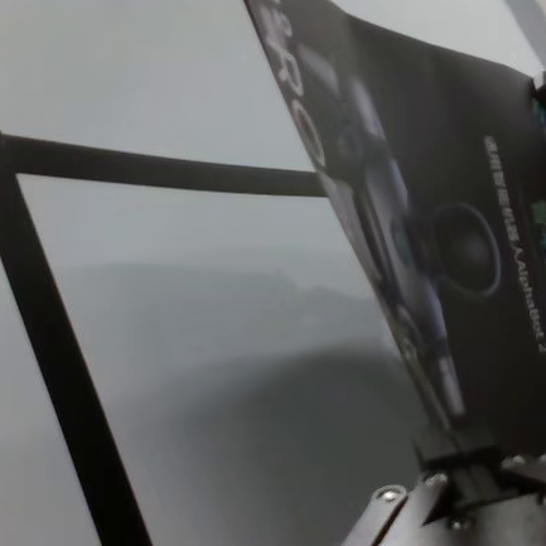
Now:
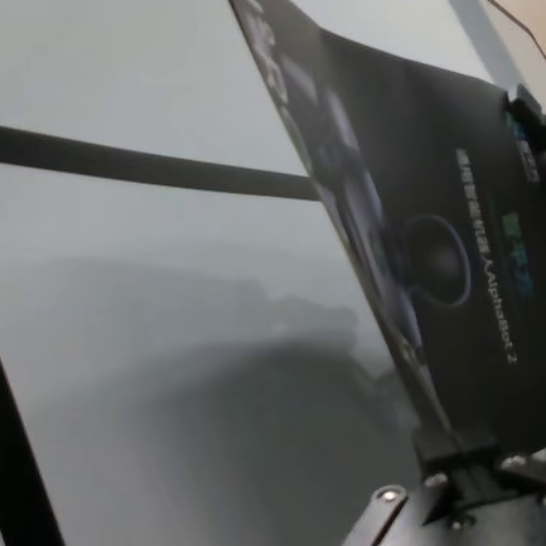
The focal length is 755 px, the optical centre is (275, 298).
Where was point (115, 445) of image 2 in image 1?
[182, 434]
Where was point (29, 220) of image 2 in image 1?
[102, 230]
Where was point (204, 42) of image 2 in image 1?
[253, 49]
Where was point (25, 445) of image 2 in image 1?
[106, 434]
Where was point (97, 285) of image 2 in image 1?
[163, 288]
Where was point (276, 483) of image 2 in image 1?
[327, 468]
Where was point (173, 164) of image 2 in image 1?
[227, 171]
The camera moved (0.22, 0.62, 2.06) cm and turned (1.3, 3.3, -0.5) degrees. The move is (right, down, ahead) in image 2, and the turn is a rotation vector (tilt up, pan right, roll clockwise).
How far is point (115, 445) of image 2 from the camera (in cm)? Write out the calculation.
In image 1: (182, 434)
Lens distortion: small
With the camera's turn undone = (182, 434) rotated by (-1.3, -3.3, 0.5) degrees = (136, 452)
Disparity in x = 136 − 115 = 21 px
Pixels from centre = 136 − 275 = -139 px
Depth = (focal length × move right − pixels from centre × move ahead) ÷ disparity = (755 × 0.22 − (-139) × 2.06) ÷ 21 = (166.1 − (-286.34)) ÷ 21 = 452.44 ÷ 21 = 21.5 cm
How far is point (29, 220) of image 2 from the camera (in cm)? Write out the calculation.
In image 1: (102, 230)
Lens distortion: small
With the camera's turn undone = (102, 230) rotated by (-1.3, -3.3, 0.5) degrees = (56, 245)
Disparity in x = 56 − 29 = 27 px
Pixels from centre = 56 − 275 = -219 px
Depth = (focal length × move right − pixels from centre × move ahead) ÷ disparity = (755 × 0.22 − (-219) × 2.06) ÷ 27 = (166.1 − (-451.14)) ÷ 27 = 617.24 ÷ 27 = 22.9 cm
